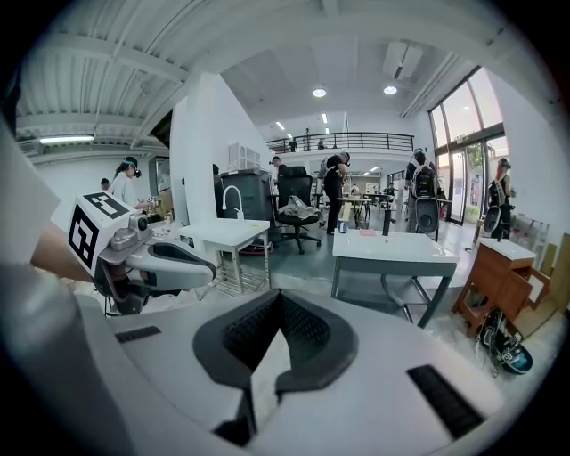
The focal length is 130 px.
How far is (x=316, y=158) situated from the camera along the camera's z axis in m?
5.83

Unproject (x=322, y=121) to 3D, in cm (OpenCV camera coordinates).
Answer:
(184.3, -490.4, 536.1)

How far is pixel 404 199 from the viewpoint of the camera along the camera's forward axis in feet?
15.03

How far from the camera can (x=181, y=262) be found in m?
0.14

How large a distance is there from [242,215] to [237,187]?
0.49 meters

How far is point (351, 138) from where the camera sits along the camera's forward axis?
5136 millimetres

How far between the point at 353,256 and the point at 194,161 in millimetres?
1598

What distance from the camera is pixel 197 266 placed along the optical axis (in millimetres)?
151

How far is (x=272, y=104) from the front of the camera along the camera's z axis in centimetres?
511.7

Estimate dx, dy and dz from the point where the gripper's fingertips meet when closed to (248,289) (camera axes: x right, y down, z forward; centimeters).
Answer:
(-34.5, 57.7, 111.7)

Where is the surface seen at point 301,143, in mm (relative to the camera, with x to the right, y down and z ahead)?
(863, -4008, 6067)

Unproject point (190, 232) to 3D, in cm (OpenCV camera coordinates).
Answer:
(-79.7, 6.2, 101.1)

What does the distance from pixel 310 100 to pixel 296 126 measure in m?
1.41

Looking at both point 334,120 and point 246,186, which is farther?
point 334,120

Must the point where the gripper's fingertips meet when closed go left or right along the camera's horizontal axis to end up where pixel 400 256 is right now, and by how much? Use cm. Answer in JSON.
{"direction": "right", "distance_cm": 55.3}

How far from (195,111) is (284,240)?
1.98 m

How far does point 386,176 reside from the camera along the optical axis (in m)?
5.83

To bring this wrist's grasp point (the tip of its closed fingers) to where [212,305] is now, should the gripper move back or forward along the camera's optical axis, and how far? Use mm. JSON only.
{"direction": "back", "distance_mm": 32}

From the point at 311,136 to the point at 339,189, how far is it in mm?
5204

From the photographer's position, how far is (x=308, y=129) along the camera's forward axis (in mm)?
5804

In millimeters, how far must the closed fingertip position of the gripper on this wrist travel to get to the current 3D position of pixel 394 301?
965

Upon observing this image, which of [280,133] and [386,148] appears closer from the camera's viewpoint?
[386,148]

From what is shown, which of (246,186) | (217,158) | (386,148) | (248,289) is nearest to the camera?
(248,289)

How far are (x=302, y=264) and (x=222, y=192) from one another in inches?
52.99

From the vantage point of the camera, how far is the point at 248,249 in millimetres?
1600

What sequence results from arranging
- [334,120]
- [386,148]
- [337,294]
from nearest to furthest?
[337,294] < [386,148] < [334,120]

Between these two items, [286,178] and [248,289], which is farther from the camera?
[286,178]
